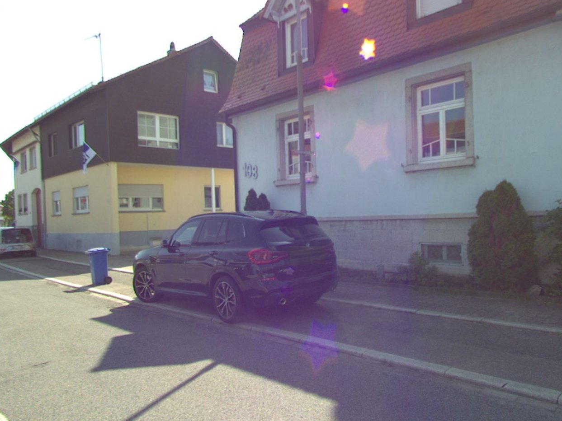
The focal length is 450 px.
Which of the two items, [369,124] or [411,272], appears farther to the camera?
[369,124]

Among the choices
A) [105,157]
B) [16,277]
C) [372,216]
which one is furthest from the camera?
[105,157]

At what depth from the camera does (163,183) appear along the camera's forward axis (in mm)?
23534

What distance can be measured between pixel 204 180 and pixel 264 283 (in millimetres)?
19091

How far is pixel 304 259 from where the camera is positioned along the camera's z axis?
21.9 ft

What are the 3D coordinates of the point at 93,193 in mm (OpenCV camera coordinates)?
(-8992, -799, 21950)

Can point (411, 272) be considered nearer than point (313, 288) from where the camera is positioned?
No

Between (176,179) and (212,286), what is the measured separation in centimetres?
1762

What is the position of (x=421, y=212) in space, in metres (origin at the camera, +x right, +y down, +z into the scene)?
(2.94, 0.05, 9.34)

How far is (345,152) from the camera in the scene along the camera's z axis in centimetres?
1083

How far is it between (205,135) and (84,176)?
633 cm

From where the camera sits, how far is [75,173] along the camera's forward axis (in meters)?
23.6

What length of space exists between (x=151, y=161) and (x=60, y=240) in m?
8.06

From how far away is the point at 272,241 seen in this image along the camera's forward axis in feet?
21.7

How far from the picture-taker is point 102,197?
2120 cm

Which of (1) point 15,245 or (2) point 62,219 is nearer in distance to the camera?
(1) point 15,245

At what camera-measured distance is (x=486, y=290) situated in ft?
24.6

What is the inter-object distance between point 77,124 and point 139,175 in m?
4.40

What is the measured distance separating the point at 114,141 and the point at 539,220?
17989 mm

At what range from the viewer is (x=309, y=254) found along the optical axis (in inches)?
263

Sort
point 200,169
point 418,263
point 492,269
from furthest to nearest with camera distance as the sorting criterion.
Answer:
1. point 200,169
2. point 418,263
3. point 492,269

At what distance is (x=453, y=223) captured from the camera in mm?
8833

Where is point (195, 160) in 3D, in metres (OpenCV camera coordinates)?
(-4.36, -2.46, 23.18)
